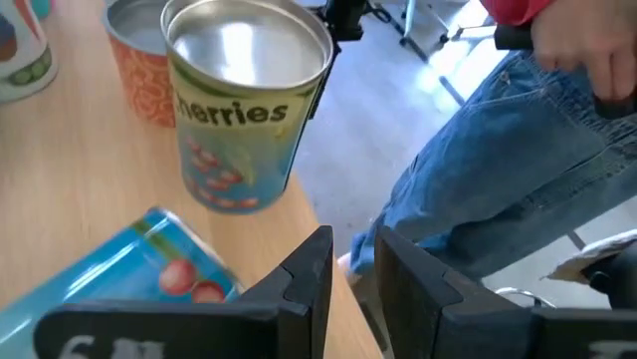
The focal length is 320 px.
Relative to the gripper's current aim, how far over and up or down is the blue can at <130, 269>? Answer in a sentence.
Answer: Go 7.1 centimeters left and 0.5 centimeters down.
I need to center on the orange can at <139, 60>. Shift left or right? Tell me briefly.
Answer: left
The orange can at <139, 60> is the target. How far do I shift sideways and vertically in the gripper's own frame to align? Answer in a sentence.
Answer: Move the gripper 10.6 centimeters left and 5.8 centimeters up.
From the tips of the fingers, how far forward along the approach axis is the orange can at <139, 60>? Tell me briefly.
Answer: About 8.3 centimeters, forward only.
